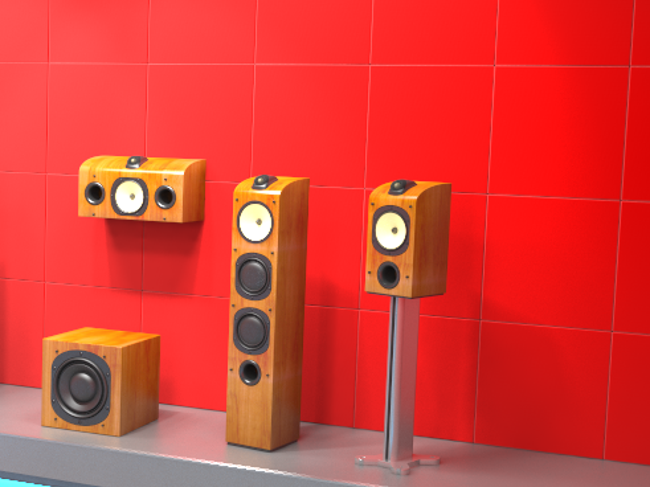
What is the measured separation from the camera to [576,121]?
4.55 m

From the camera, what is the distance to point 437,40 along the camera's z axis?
15.4ft

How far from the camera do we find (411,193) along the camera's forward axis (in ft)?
13.8

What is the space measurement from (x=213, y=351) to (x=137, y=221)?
67 cm

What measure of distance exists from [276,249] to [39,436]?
3.92ft

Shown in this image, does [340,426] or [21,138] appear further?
[21,138]

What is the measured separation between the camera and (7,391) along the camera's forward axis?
528 cm

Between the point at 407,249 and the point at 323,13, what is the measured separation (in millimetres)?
1186

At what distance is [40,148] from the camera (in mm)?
5283

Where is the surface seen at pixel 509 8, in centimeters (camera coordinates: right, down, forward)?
(70, -90, 460)

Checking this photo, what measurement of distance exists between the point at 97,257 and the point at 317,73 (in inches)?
51.3

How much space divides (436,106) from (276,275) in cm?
97

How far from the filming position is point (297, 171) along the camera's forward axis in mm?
4907

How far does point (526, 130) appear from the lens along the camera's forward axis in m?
4.61

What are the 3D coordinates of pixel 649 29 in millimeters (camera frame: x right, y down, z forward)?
(1191, -787, 4453)

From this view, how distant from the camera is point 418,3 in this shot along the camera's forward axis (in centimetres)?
471

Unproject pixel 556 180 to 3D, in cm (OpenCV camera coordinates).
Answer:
(88, -24, 459)

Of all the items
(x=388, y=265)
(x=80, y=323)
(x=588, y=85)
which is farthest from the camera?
(x=80, y=323)

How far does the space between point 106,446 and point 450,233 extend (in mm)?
1589

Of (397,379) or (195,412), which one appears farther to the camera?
(195,412)

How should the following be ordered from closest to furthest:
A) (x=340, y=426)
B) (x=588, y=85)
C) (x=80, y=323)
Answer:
(x=588, y=85) < (x=340, y=426) < (x=80, y=323)

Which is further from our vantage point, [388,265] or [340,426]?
[340,426]

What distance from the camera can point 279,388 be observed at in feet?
14.7
